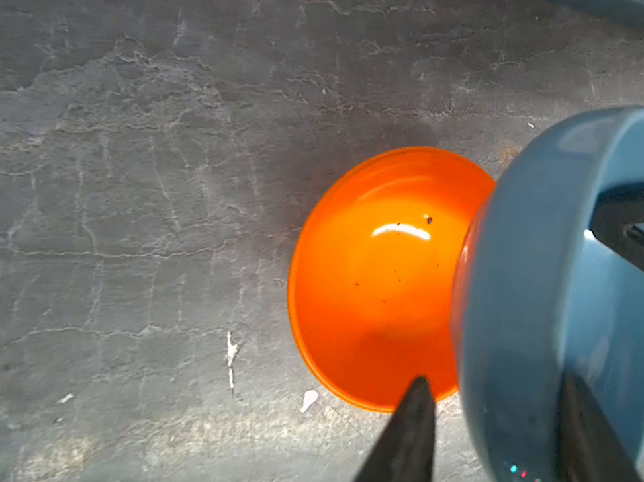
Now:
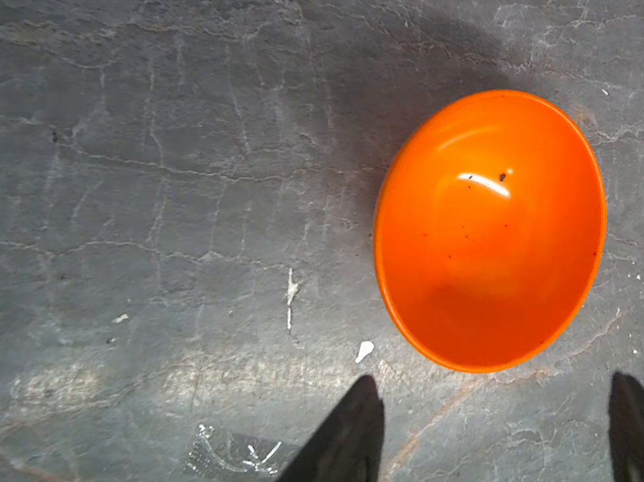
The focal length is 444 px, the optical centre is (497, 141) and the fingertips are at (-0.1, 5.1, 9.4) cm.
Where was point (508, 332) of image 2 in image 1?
[443, 367]
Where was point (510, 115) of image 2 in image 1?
[419, 166]
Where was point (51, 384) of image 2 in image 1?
[2, 468]
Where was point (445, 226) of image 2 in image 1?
[375, 274]
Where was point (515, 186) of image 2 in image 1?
[436, 229]
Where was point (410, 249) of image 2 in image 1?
[331, 303]
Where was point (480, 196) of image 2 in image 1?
[408, 241]
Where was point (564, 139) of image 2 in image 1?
[475, 181]
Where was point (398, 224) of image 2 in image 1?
[316, 281]
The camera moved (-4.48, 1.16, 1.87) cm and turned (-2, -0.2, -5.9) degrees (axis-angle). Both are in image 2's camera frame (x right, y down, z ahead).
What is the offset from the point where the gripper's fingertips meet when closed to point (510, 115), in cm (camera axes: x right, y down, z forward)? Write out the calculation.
Match in image 1: (419, 166)
Lens distortion: small
With the camera's turn undone = (419, 166) rotated by (2, 0.2, 5.9) degrees = (419, 142)
Parallax in x = 419 - 510 = -91 px
Pixels from centre = 419 - 497 = -78 px
Depth = (focal length × move right - pixels from centre × move ahead) / parallax = (444 × (-4.48) - (-78) × 1.87) / (-91) = (-1989.12 - (-145.86)) / (-91) = -1843.26 / (-91) = 20.3 cm
Right of the camera = (x - centre x) × depth / focal length = (510 - 497) × 20.3 / 444 = 0.6 cm
Down from the camera = (y - centre y) × depth / focal length = (115 - 141) × 20.3 / 444 = -1.2 cm
Offset = (right, down, depth) - fingertips = (0.6, -1.2, 20.3) - (-0.1, 5.1, 9.4) = (0.7, -6.3, 10.9) cm
If I closed now, would that point be between the fingertips? no
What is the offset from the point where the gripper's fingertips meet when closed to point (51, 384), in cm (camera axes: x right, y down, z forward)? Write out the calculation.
Match in image 1: (2, 468)
Lens distortion: small
With the camera's turn undone = (2, 468) rotated by (2, 0.2, 5.9) degrees = (-13, 393)
Parallax in x = -13 - 51 = -64 px
Pixels from centre = -13 - 497 = -510 px
Depth = (focal length × move right - pixels from centre × move ahead) / parallax = (444 × (-4.48) - (-510) × 1.87) / (-64) = (-1989.12 - (-953.7)) / (-64) = -1035.42 / (-64) = 16.2 cm
Right of the camera ≈ -16.3 cm
Down from the camera ≈ 8.3 cm
Offset = (right, down, depth) - fingertips = (-16.3, 8.3, 16.2) - (-0.1, 5.1, 9.4) = (-16.2, 3.2, 6.8) cm
If I closed now, would that point be between the fingertips? no
